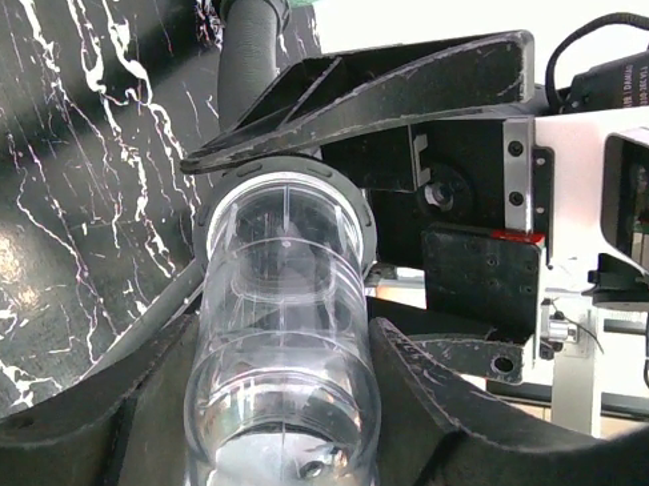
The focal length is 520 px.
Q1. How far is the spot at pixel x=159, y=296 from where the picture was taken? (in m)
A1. It's about 0.436 metres away.

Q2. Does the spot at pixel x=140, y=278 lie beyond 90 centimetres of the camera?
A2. no

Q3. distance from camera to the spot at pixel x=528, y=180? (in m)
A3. Estimated at 0.204 metres.

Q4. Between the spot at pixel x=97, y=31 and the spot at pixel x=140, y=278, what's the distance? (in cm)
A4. Just about 18.8 centimetres.

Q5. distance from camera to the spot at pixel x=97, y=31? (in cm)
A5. Its depth is about 36.5 centimetres.

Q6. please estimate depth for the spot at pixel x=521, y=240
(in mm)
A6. Depth: 209 millimetres.

